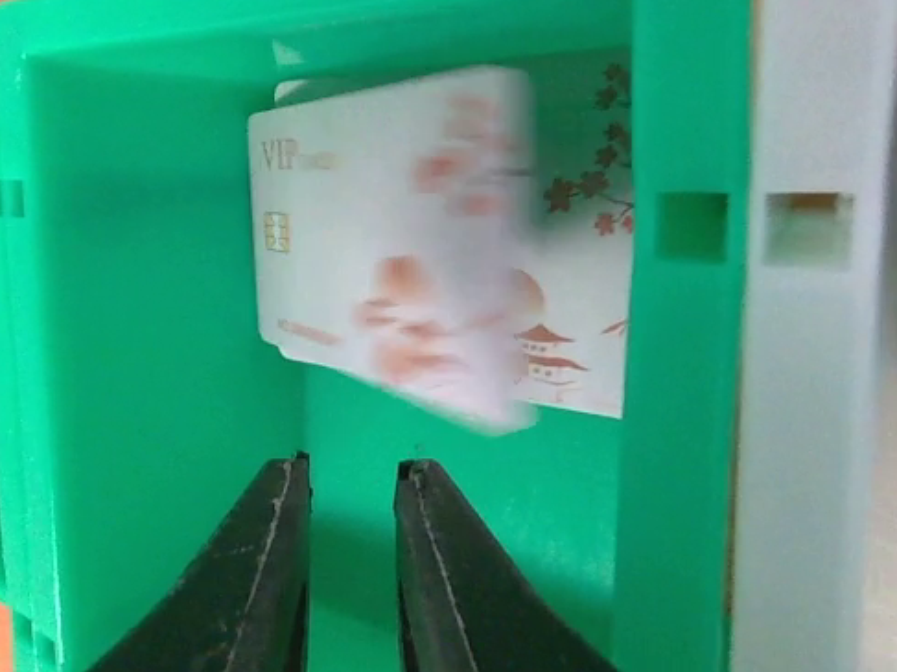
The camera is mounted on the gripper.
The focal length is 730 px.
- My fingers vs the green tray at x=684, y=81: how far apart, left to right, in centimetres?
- 3.1 centimetres right
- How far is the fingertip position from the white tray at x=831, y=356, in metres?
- 0.058 metres
